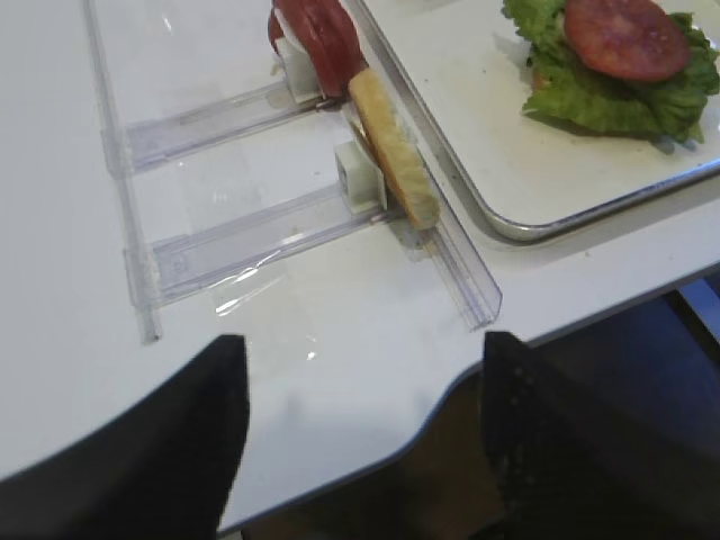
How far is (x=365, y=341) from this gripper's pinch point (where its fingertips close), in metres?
0.174

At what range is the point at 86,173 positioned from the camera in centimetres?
36.8

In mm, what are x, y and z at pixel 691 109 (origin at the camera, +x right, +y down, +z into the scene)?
(189, -77, 318)

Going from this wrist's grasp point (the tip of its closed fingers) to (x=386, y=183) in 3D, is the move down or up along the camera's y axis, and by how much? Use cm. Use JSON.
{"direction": "up", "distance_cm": 6.2}

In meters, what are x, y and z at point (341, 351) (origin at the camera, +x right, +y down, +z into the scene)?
(-0.011, 0.057, 0.291)

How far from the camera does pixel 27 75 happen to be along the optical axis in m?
0.423

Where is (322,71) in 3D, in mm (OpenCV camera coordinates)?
(-24, -108, 346)

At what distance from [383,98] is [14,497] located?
0.724ft

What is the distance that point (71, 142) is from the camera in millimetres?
384

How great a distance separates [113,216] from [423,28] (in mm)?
256

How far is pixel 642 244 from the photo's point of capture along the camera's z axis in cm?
30.9

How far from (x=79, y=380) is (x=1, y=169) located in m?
0.175

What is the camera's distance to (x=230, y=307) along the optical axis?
12.19 inches

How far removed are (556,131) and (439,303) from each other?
0.468 ft

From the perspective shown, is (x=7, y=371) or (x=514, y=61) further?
(x=514, y=61)

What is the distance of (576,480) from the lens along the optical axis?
0.237ft

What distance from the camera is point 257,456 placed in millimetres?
268

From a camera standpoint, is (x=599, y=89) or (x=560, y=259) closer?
(x=560, y=259)

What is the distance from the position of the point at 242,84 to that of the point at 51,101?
0.141 m

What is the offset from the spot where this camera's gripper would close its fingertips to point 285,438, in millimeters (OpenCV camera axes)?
(-38, 67, 150)

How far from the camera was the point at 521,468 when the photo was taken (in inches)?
3.76

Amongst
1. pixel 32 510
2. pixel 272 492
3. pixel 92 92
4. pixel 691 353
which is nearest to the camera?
pixel 32 510

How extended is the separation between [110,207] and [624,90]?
0.325 meters

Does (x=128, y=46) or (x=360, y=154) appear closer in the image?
(x=360, y=154)

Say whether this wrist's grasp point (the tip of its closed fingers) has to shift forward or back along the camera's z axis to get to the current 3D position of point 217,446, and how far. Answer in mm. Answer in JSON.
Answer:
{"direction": "back", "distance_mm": 22}

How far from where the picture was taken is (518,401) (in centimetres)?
9.5

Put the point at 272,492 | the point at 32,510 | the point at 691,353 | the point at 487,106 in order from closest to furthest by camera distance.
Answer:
the point at 32,510 → the point at 272,492 → the point at 487,106 → the point at 691,353
